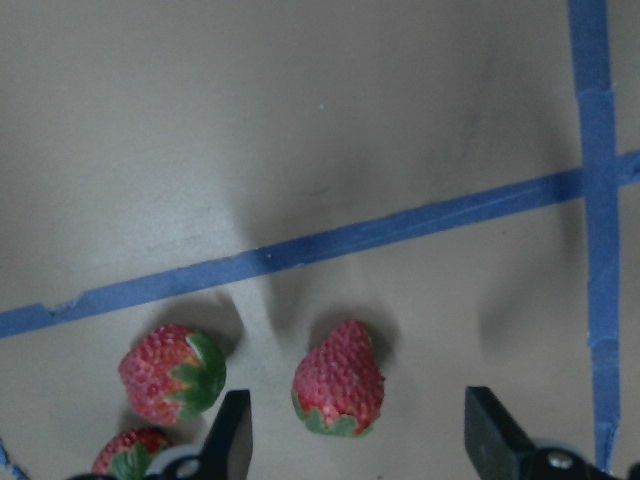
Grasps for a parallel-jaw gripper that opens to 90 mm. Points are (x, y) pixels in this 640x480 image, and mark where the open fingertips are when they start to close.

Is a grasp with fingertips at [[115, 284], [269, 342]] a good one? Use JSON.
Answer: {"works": false, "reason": "slips"}

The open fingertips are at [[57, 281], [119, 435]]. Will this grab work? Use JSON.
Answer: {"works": false, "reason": "misses"}

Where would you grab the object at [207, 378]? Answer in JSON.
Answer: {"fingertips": [[105, 326], [256, 374]]}

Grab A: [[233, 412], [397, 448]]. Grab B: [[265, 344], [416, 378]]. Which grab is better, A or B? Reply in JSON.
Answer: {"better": "B", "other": "misses"}

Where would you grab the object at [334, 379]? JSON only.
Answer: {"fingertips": [[264, 361], [416, 358]]}

